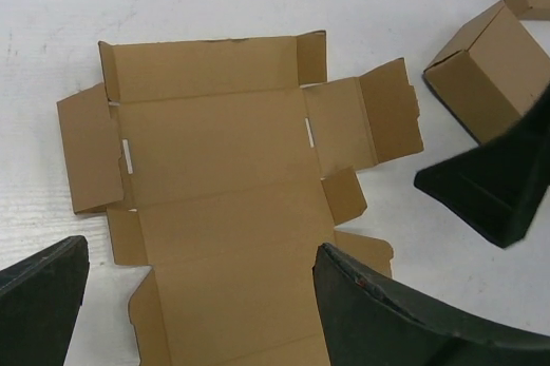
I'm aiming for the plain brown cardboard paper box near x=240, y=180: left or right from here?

I'd say right.

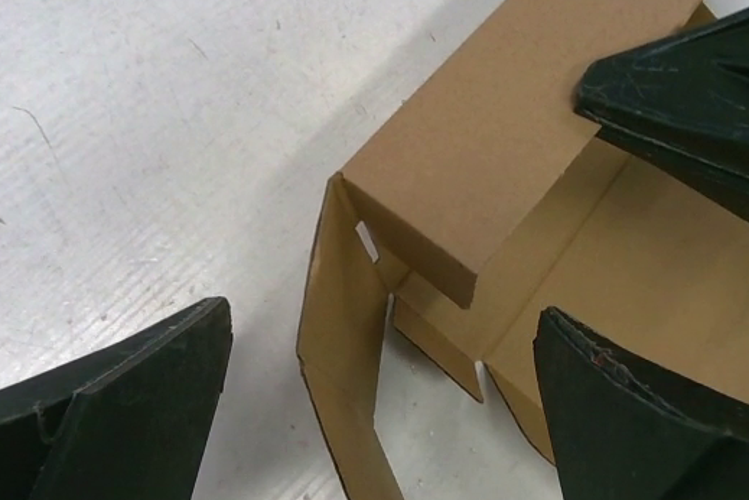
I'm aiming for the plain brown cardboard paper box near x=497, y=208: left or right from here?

I'd say right.

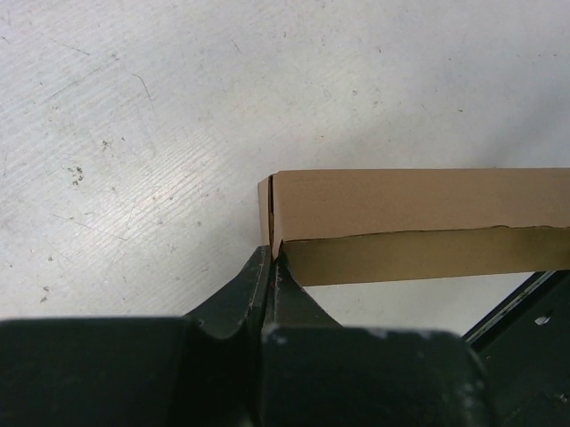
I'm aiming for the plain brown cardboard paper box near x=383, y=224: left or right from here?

I'd say right.

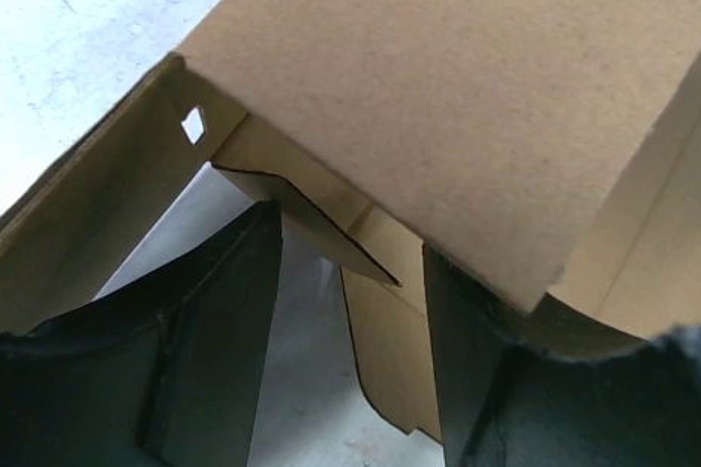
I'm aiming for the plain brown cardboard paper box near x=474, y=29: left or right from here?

I'd say right.

